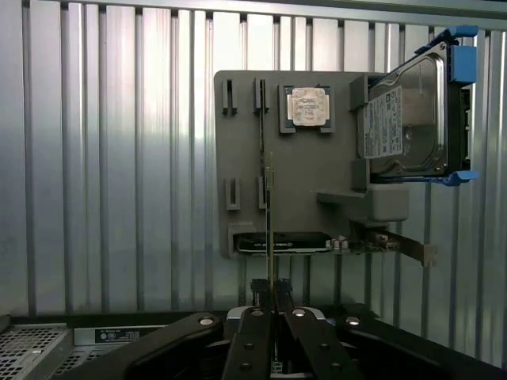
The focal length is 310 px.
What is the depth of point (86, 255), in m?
0.350
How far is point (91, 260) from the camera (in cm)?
35.0
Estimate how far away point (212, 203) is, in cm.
36.5
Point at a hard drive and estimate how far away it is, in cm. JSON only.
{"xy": [405, 134], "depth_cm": 27.3}
